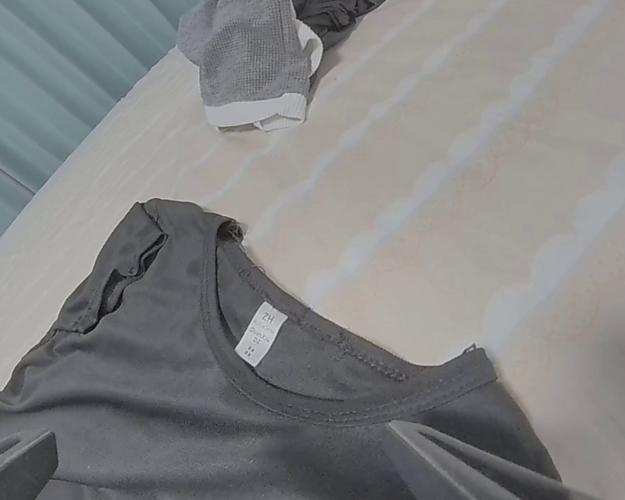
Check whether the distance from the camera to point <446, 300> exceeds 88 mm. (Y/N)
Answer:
Y
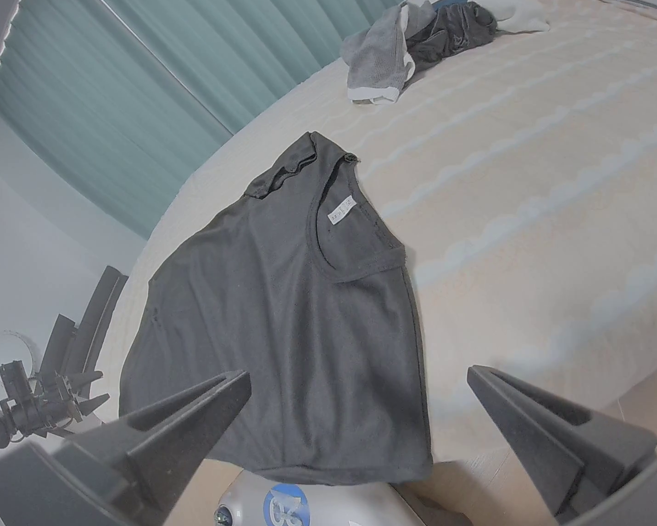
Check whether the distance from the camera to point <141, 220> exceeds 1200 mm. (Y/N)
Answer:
Y
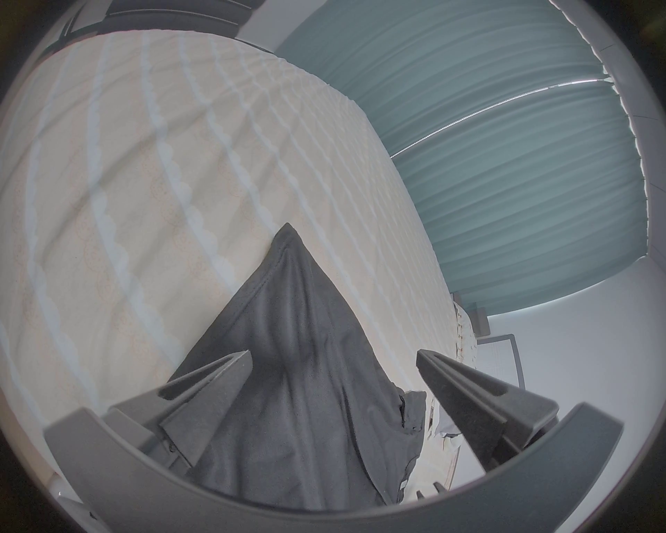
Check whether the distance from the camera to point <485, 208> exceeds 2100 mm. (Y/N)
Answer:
N
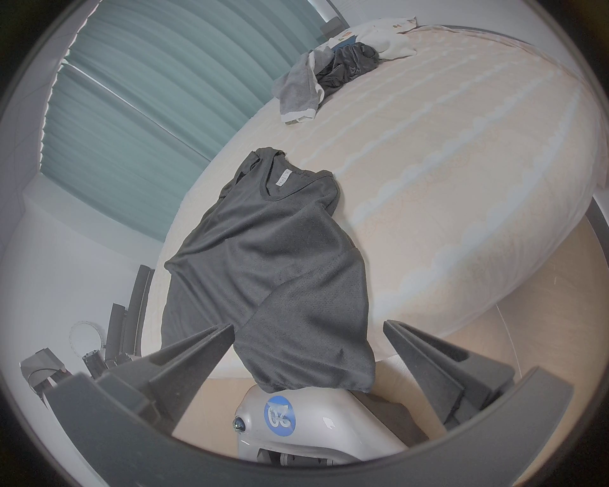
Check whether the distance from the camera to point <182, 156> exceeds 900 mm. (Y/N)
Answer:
Y
